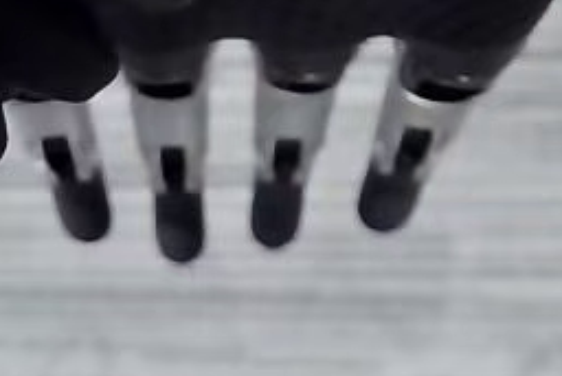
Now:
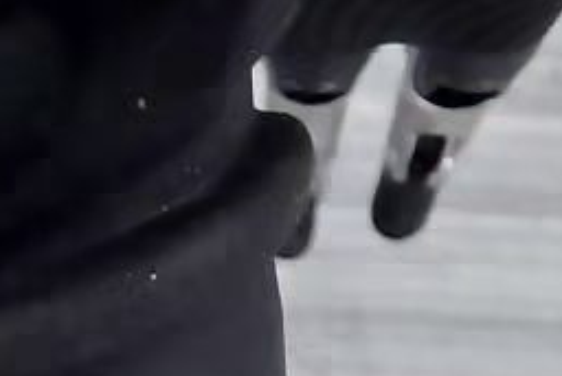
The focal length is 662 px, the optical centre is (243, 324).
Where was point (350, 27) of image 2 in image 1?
on the gripper
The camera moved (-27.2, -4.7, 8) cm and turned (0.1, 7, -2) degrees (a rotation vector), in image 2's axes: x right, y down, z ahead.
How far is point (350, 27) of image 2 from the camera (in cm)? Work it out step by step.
In image 1: it moves with the camera, so can't triangulate
Depth by eye ≈ 9.4 cm
